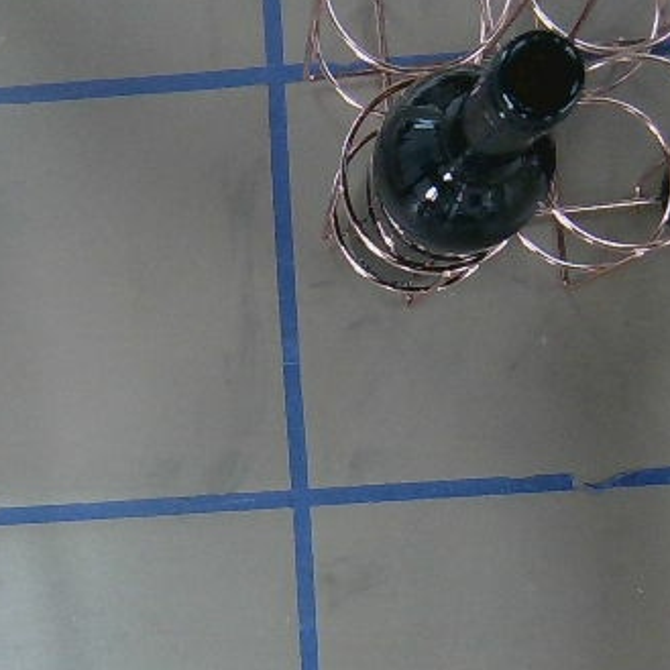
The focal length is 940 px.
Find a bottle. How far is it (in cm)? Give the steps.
Location: (463, 170)
Edge pixels: (450, 69), (520, 227)
Apparent size = √((520 - 450)² + (227 - 69)²) = 173 px
Physical size ≈ 6.6 cm
Depth = focal length · physical size / apparent size = 940 · 6.6 / 173 = 35.9 cm
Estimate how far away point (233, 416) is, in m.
0.535
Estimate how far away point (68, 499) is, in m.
0.539
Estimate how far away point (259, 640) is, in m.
0.539
